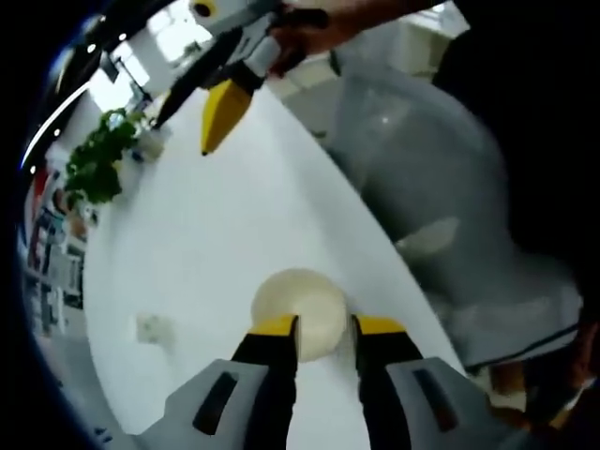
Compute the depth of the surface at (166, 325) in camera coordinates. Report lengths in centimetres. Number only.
25.5
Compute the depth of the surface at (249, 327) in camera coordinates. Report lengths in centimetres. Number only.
23.9
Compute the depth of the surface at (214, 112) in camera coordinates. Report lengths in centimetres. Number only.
9.3
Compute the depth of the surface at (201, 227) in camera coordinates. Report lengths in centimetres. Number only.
31.5
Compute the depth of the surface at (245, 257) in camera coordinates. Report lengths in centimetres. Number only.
27.9
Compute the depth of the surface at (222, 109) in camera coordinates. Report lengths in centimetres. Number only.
9.6
